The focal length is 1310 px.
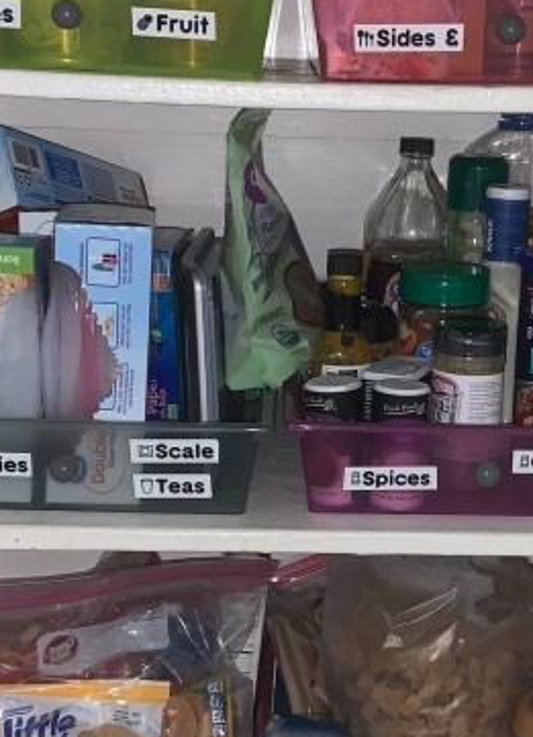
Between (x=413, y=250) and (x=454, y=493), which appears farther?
(x=413, y=250)

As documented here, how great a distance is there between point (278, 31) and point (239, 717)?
0.60 m

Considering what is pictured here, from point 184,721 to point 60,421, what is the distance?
30 centimetres

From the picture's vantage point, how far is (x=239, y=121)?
3.82 feet

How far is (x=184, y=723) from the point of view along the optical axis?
3.68 ft

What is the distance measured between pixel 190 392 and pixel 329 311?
140 millimetres

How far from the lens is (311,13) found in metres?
1.05

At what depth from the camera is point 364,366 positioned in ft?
3.55

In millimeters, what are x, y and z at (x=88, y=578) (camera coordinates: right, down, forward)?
(-163, 193, 1222)

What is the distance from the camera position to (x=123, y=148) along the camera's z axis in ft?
4.49

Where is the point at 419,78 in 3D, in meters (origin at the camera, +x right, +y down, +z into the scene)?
(0.12, -0.22, 0.98)

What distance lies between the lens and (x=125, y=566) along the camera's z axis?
1.27 m

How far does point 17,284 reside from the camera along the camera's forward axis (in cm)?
100

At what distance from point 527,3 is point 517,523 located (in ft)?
1.33

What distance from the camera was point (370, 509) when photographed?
41.9 inches

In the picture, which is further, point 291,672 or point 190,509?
point 291,672

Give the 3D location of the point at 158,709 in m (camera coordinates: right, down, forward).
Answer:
(-0.09, 0.28, 1.11)

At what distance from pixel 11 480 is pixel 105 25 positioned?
359mm

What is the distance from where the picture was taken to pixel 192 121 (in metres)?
1.37

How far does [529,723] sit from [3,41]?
0.69 meters
